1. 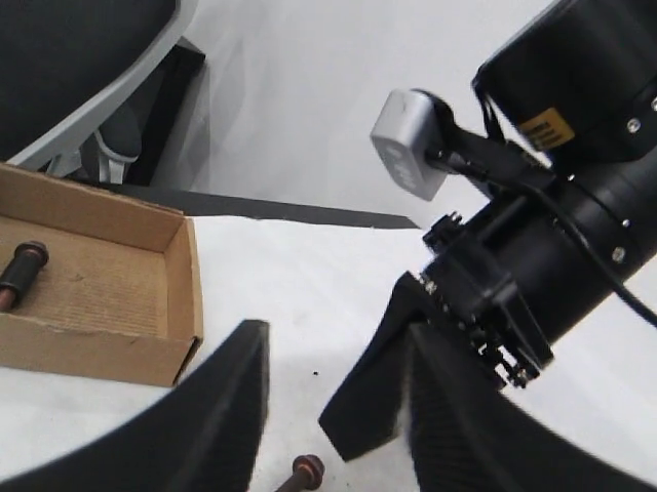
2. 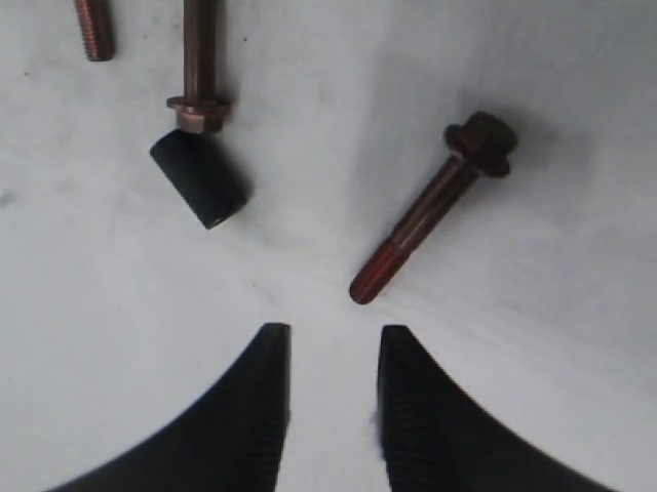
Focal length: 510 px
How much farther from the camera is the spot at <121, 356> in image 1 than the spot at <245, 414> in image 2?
218 millimeters.
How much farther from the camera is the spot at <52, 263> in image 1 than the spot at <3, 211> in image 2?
131 millimeters.
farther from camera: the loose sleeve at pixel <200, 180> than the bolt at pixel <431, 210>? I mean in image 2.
Yes.
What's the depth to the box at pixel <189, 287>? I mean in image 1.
356 millimeters.
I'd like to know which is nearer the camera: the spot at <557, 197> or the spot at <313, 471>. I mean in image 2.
The spot at <557, 197>.
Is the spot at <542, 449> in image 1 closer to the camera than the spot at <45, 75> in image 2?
Yes.
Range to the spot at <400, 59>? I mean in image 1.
921 millimeters.
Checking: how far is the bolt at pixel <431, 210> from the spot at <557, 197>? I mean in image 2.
34 millimeters.
